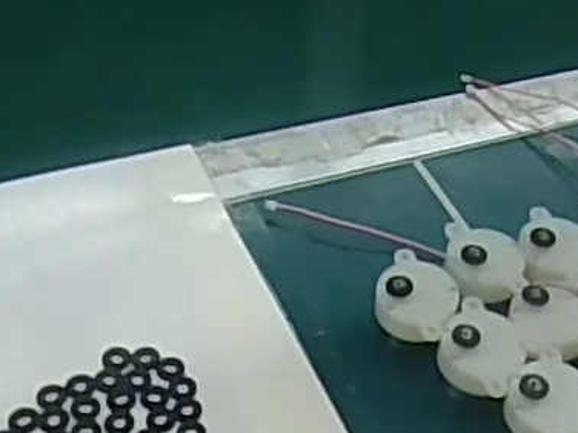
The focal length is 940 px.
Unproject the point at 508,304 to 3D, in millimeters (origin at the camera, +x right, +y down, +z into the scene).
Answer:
(86, 35, 365)

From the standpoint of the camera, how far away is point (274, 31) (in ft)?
3.374

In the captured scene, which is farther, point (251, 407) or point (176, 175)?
point (176, 175)

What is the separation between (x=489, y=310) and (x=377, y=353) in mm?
48

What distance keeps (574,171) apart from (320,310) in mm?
159

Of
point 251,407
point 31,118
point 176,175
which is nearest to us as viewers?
point 251,407

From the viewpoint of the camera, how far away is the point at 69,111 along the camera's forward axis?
973 millimetres

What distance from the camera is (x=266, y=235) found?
0.412 m

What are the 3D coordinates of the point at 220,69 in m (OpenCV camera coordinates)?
(-0.072, -0.157, 1.027)

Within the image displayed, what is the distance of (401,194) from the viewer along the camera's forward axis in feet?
1.433

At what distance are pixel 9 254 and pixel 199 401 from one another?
0.112 m

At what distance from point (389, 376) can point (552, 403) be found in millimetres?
66

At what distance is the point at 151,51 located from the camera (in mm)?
1003

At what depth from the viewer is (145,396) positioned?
35.1cm

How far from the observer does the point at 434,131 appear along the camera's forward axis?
0.474 meters

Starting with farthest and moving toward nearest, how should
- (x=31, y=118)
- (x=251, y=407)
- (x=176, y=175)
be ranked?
(x=31, y=118)
(x=176, y=175)
(x=251, y=407)

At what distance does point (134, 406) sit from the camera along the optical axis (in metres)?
0.348

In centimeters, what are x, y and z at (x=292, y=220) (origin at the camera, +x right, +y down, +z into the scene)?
(0.2, 0.2, 41.8)

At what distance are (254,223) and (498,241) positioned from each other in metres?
0.107

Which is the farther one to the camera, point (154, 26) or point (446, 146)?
point (154, 26)

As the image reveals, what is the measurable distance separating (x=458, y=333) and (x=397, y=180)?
0.394ft

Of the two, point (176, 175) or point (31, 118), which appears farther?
point (31, 118)

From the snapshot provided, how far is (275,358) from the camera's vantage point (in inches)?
14.47
